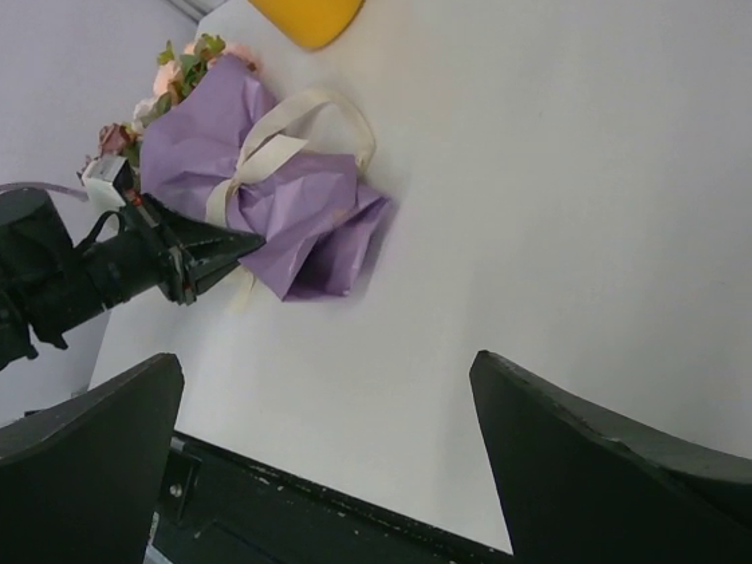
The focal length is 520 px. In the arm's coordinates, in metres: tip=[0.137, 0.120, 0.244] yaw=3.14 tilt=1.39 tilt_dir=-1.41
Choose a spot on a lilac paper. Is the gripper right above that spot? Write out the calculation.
Lilac paper: pixel (318, 219)
Where the gripper would land: (604, 446)
Error right in the image ≈ -0.172 m
Error up in the image ≈ 0.209 m
Image right, in the arm's axes = (cos(yaw), sin(yaw)) = (cos(3.14), sin(3.14)) = (-1.000, 0.002)
Image up, in the arm's axes = (-sin(yaw), cos(yaw)) = (-0.002, -1.000)
Move = error right · image right + error up · image up = -0.172 · (-1.000, 0.002) + 0.209 · (-0.002, -1.000) = (0.172, -0.209) m
New position = tip + move = (0.137, 0.120) + (0.172, -0.209) = (0.309, -0.089) m
Distance to move = √(0.172² + (-0.209)²) = 0.271 m
Lined up (within 0.02 m)? 0.271 ≥ 0.02, so no
